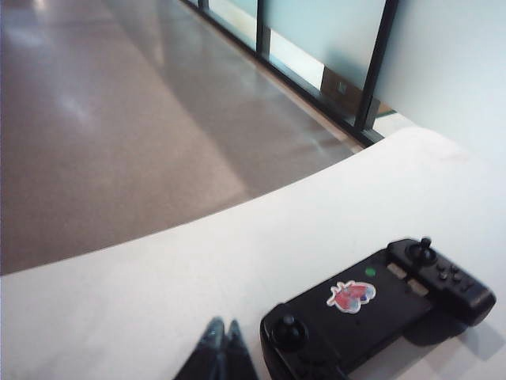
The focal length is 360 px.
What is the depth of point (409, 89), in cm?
155.8
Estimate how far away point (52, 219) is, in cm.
144.9
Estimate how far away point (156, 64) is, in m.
2.526
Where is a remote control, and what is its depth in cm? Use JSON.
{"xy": [319, 336], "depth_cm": 31.2}
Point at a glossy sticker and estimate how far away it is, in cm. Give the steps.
Position in the image: (352, 294)
Opposite edges: (332, 293), (369, 300)
Apparent span = sqrt((369 - 332)^2 + (300 - 293)^2) = 38 px
True span ≈ 3.6 cm
Depth = focal length * true span / apparent span = 360 * 3.6 / 38 = 34.1 cm
